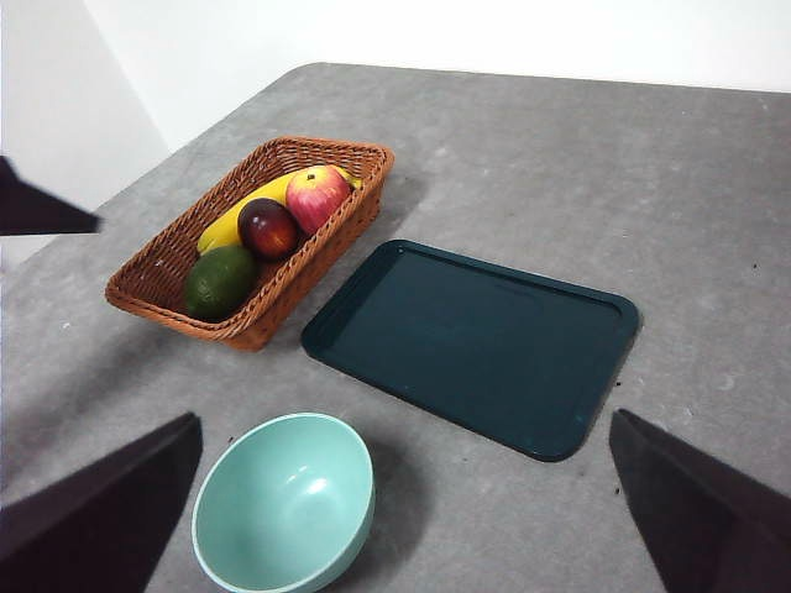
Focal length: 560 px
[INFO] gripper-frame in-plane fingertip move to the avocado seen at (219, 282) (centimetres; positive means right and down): [-18, 11]
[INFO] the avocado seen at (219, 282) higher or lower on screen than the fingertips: higher
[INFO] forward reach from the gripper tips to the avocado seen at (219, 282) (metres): 0.40
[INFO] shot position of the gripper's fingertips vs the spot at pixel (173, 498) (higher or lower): higher
